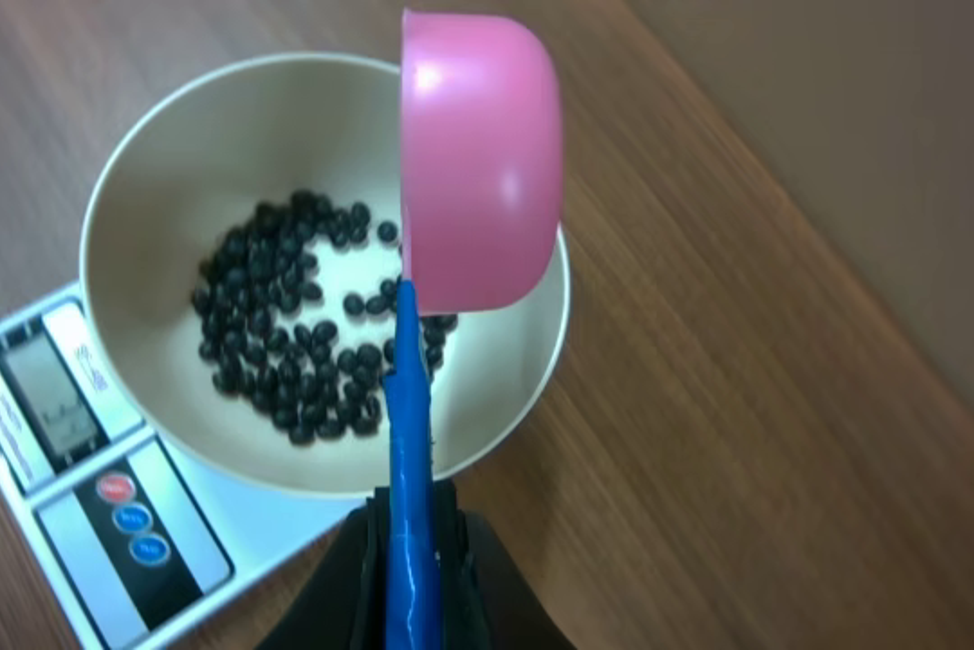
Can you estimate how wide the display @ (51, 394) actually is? 0.019 metres.
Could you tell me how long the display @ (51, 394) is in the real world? 0.051 metres.
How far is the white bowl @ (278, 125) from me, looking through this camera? 0.243 metres.
